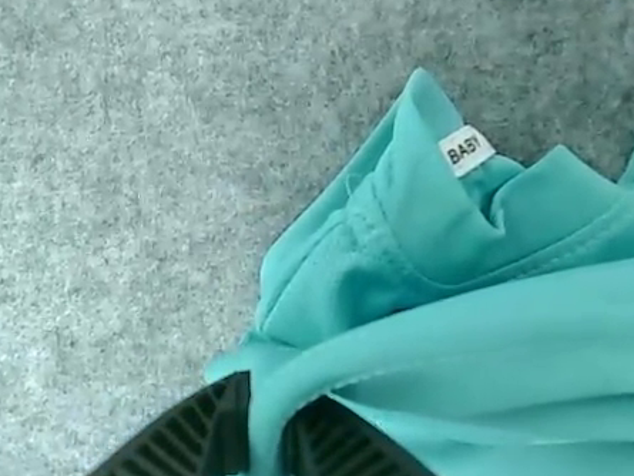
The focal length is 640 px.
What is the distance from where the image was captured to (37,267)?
200mm

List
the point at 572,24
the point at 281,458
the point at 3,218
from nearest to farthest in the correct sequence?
the point at 281,458 < the point at 572,24 < the point at 3,218

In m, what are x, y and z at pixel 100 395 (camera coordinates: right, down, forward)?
(-0.069, 0.050, 0.200)

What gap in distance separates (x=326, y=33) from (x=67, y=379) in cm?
13.2

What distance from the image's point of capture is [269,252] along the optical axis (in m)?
0.19

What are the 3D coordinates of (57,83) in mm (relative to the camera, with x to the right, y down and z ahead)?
(-79, -47, 197)

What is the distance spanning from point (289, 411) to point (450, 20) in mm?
121

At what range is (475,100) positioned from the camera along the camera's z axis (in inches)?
7.26

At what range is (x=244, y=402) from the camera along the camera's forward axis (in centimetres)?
11.9

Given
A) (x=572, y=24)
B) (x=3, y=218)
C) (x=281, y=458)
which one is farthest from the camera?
(x=3, y=218)

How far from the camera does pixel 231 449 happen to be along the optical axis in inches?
4.46

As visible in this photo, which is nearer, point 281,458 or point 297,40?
point 281,458

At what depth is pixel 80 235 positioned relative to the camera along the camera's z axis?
0.20m

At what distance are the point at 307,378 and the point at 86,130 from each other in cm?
12.0

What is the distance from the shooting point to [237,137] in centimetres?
19.2

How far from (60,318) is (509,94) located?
150mm

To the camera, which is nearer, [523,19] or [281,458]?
[281,458]

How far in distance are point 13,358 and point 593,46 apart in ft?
0.64

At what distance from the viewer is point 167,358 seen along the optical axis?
197 mm

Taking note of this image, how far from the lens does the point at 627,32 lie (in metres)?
0.18

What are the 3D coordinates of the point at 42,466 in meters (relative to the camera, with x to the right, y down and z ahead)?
(-0.090, 0.074, 0.204)

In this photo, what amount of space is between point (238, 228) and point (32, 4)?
92 millimetres
